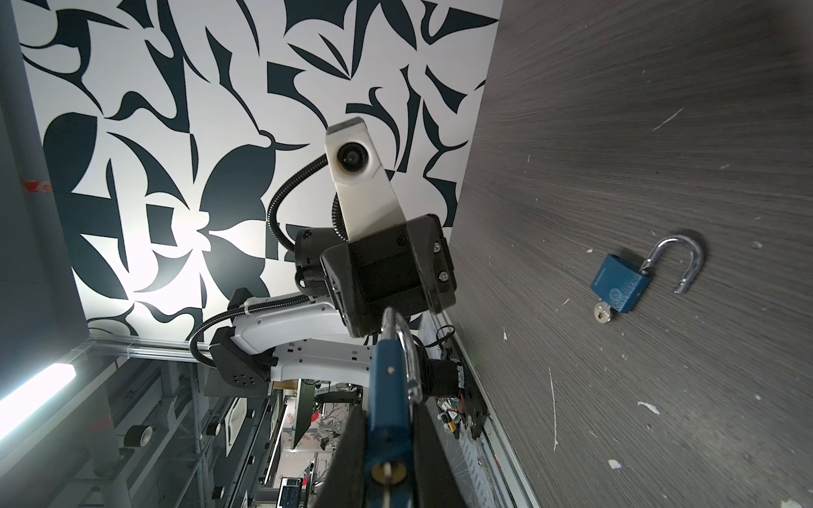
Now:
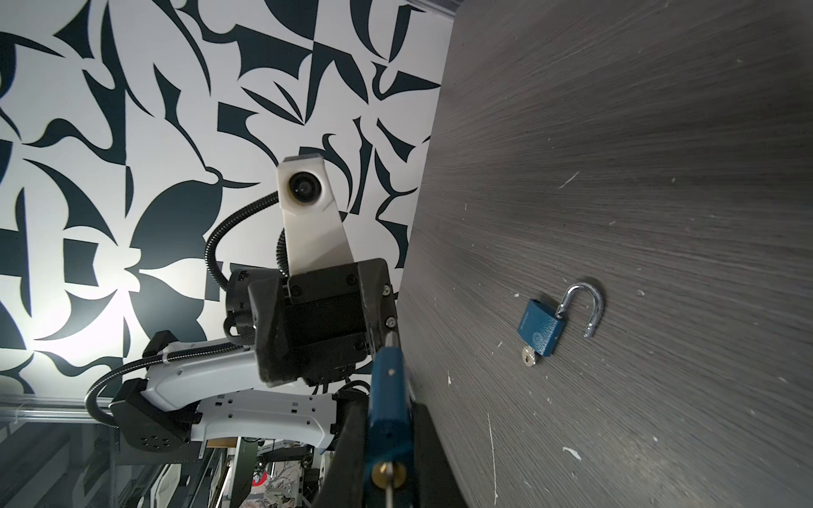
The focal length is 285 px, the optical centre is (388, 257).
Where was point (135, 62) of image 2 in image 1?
[189, 27]
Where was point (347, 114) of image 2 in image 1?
[394, 63]
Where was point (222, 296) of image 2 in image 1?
[281, 254]
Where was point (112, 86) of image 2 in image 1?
[171, 55]
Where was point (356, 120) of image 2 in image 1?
[403, 69]
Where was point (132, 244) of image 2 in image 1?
[201, 208]
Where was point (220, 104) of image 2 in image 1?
[269, 64]
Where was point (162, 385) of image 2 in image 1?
[246, 332]
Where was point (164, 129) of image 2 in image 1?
[220, 95]
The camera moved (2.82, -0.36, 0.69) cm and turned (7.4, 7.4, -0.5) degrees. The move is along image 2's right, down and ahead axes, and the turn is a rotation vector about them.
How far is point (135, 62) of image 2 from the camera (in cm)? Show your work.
Match in image 1: (189, 27)
Lens distortion: small, but non-square pixels can throw off triangulation
Estimated depth ≈ 56.4 cm
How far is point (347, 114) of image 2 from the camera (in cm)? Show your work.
Match in image 1: (394, 63)
Lens distortion: small, but non-square pixels can throw off triangulation
Estimated depth ≈ 66.9 cm
